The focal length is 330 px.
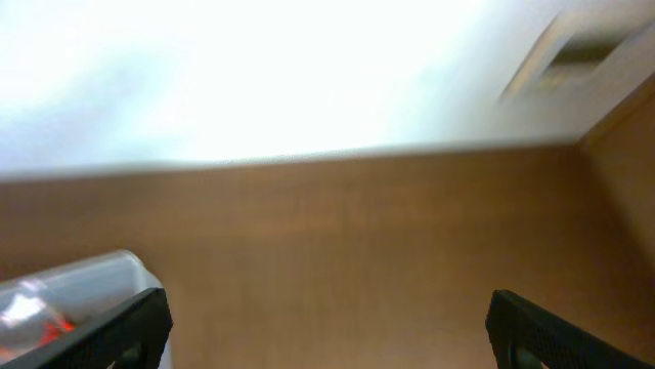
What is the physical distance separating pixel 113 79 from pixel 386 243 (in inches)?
18.13

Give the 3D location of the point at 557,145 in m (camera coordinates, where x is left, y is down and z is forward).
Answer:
(-0.464, -0.076, 0.656)

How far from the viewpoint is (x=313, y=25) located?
38.4cm

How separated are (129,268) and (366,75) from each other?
0.41 metres

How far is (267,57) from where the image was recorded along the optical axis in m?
0.42

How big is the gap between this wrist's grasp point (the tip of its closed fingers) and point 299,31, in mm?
366

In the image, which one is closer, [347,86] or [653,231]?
[347,86]

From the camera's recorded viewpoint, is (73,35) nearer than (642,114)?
Yes

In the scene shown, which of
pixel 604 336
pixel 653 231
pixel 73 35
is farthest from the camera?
pixel 653 231

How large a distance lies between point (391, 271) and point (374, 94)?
0.27 m

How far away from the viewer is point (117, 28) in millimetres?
371

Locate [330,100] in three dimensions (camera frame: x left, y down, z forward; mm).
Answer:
(-8, -123, 497)

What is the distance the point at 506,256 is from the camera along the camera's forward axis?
21.13 inches

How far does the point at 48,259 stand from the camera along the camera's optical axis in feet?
1.71

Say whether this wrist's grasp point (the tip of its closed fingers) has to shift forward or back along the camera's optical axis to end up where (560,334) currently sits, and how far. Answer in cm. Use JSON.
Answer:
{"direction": "back", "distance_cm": 2.8}

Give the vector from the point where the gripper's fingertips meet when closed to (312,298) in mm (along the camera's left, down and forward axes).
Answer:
(18, 138, 403)

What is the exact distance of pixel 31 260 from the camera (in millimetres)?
520

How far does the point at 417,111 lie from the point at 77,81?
19.13 inches

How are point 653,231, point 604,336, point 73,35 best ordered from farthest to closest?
point 653,231 → point 604,336 → point 73,35

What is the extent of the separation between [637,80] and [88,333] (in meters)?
0.72

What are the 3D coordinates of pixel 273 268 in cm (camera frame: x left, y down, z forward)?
(7.9, 13.3, 52.1)

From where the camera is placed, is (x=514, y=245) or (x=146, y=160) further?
(x=146, y=160)

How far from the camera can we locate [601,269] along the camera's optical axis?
53.0cm

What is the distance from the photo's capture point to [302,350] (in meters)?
0.46

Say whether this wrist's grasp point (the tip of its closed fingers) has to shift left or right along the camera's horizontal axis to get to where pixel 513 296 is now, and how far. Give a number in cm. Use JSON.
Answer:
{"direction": "right", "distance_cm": 4.8}

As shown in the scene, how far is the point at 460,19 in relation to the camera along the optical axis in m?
0.39

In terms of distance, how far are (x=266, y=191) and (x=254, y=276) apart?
0.495 ft
